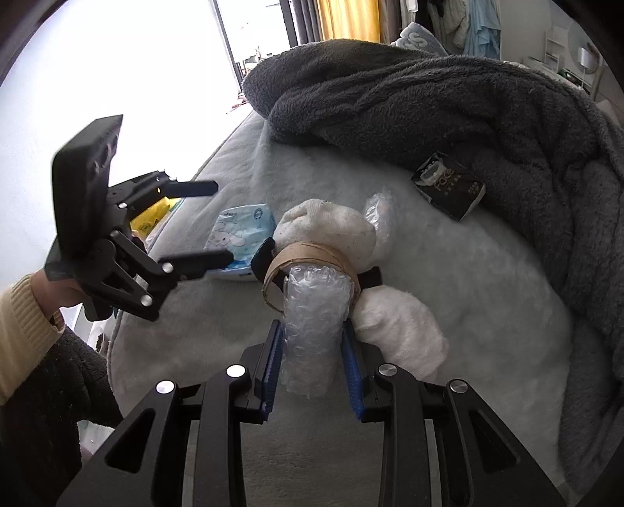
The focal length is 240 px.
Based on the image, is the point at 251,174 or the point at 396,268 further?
the point at 251,174

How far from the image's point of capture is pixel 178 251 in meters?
0.226

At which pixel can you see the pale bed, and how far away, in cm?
(487, 312), 15.6 cm

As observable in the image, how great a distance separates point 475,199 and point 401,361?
201 mm

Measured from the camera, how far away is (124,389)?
14.7cm

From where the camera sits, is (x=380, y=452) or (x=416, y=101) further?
(x=416, y=101)

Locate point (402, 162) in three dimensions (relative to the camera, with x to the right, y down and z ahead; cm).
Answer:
(10.9, -12.2, 25.6)

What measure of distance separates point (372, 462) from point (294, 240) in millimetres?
149

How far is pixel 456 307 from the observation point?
163 millimetres

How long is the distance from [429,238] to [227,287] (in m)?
0.189

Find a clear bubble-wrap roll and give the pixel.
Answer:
[313, 324]

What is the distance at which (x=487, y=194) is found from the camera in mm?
204

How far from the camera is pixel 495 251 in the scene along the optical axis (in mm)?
190

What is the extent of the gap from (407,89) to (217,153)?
31.8 cm

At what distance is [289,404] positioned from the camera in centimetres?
13.7

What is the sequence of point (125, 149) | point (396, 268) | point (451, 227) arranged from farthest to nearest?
point (125, 149) → point (451, 227) → point (396, 268)

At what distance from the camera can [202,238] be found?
0.230m

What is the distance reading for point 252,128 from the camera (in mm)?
395

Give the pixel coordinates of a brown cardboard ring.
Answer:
(308, 254)

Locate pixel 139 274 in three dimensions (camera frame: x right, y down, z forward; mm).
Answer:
(-113, 7, 127)
